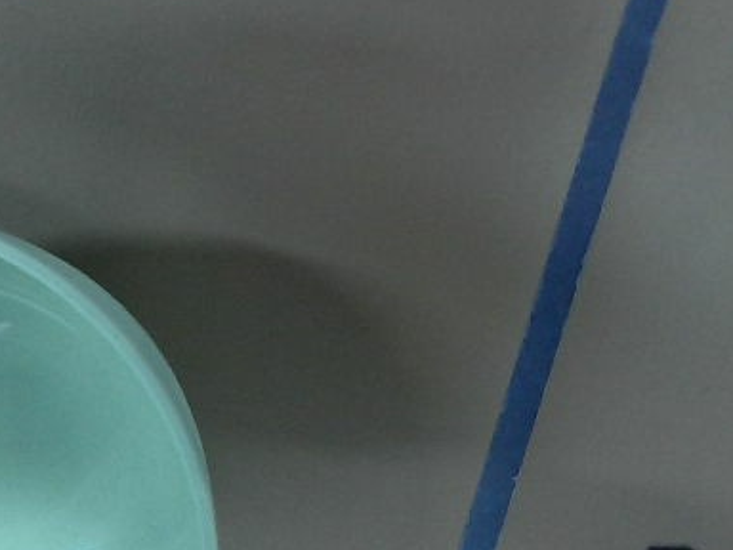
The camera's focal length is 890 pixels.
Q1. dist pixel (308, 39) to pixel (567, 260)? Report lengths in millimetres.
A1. About 90 millimeters apart.

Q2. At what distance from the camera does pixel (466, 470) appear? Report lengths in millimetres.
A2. That's 249 millimeters.

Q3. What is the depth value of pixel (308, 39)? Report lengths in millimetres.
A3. Its depth is about 230 millimeters.

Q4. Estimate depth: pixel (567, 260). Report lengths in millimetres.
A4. Depth: 240 millimeters.

